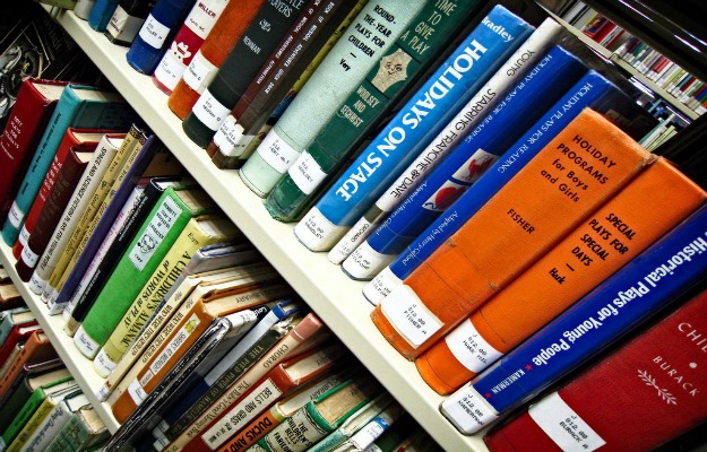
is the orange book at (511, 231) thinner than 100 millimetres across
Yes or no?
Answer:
Yes
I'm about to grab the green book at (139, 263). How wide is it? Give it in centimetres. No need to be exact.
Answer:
3 centimetres
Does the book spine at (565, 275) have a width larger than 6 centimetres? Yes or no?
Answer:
No
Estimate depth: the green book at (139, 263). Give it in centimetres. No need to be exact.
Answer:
It's 62 centimetres away.
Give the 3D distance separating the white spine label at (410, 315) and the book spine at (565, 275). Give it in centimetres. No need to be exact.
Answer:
Straight line: 12 centimetres.
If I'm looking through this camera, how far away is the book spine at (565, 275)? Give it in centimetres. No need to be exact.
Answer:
That's 42 centimetres.
